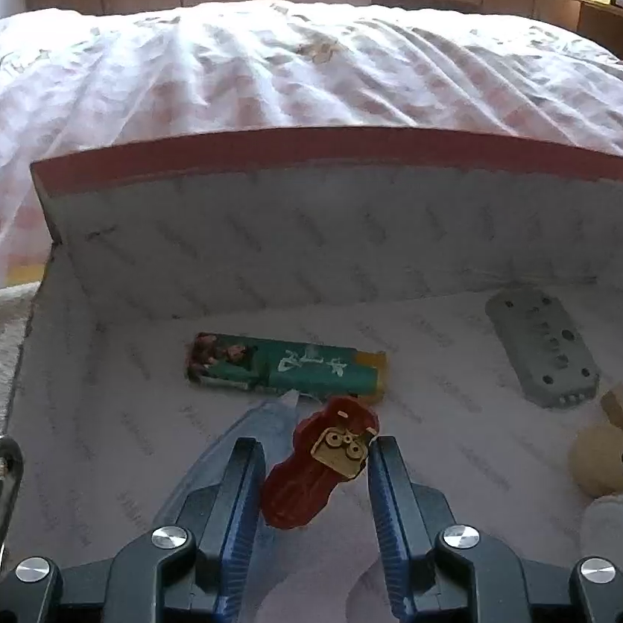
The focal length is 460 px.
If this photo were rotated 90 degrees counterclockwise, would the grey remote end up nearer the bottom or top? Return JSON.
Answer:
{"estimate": "top"}
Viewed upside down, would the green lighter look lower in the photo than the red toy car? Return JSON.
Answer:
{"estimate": "yes"}
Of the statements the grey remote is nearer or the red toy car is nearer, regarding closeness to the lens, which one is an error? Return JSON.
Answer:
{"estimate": "the grey remote is nearer"}
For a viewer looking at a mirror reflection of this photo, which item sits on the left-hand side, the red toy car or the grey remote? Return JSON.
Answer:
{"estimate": "the grey remote"}
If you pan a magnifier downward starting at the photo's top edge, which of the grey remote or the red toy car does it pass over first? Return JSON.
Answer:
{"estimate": "the grey remote"}
